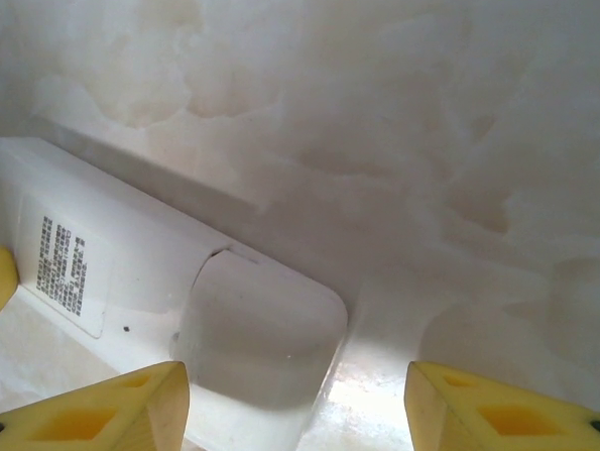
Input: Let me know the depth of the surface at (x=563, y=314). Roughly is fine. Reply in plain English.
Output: The distance between the lens and the surface at (x=563, y=314) is 0.08 meters.
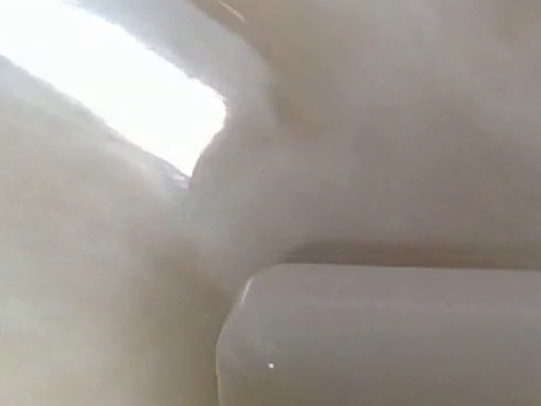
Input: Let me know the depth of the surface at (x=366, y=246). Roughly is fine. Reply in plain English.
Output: The distance between the lens and the surface at (x=366, y=246) is 0.09 meters.
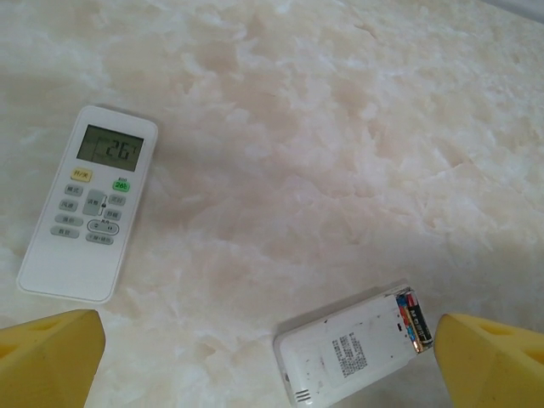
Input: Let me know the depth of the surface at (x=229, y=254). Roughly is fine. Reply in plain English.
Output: The distance between the lens and the surface at (x=229, y=254) is 0.25 meters.
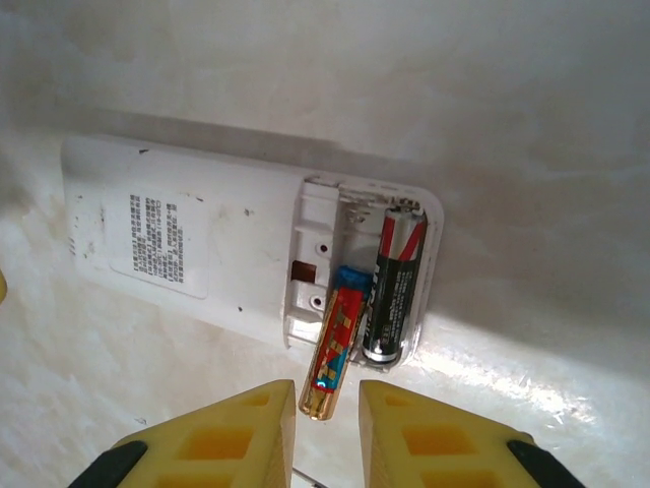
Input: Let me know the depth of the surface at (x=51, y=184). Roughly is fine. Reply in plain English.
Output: The distance between the lens and the surface at (x=51, y=184) is 0.16 meters.
